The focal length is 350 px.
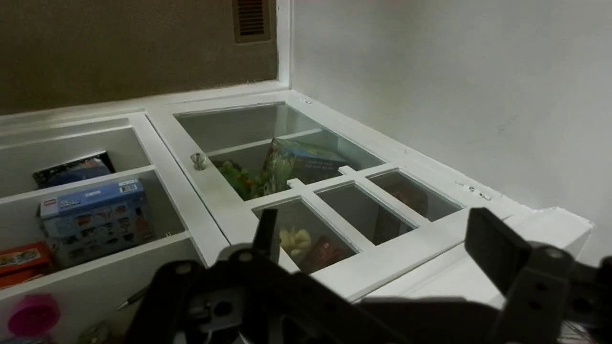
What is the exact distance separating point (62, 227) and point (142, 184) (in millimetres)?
175

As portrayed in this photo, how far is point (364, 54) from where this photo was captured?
987mm

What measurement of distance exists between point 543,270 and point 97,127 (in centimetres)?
112.2

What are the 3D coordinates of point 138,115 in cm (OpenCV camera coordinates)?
(-49.7, -17.1, 102.9)

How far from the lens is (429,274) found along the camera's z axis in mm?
500

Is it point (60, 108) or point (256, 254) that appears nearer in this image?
point (256, 254)

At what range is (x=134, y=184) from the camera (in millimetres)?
793

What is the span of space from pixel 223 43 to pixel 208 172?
630 mm

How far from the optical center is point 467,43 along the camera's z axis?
2.364ft

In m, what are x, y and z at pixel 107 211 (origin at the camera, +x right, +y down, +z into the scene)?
(-0.433, 0.081, 0.756)

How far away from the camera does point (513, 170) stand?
70.9cm

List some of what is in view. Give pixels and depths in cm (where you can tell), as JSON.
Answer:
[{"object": "wall", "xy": [454, 71], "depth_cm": 76.2}, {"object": "clear knob", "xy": [197, 161]}]

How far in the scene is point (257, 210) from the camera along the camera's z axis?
2.134ft

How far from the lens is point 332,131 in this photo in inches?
41.57

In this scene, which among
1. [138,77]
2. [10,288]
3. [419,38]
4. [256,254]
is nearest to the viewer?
[256,254]

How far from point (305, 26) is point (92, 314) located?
1.016 meters

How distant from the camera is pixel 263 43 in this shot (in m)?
1.276

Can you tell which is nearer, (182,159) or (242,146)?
(182,159)
